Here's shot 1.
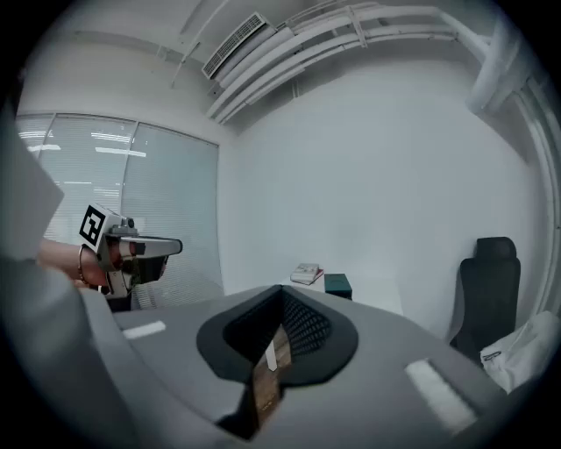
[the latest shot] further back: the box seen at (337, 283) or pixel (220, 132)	Pixel (220, 132)
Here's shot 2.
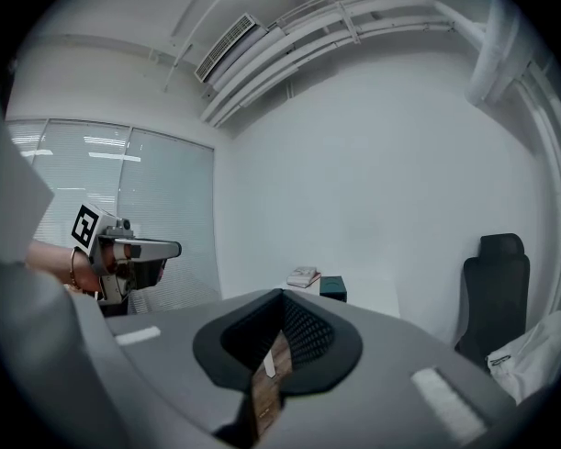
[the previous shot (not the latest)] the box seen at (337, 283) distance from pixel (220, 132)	2.29 meters
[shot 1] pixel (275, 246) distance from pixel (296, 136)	1.19 meters
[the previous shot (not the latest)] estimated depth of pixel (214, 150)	1.60 meters
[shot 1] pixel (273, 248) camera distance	1.42 meters
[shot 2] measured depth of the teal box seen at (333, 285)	0.77 meters
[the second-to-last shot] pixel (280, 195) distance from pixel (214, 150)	1.19 meters
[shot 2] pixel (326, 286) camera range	0.77 meters
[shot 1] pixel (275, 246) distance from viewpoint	1.40 meters
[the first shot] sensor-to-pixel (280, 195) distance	1.36 meters
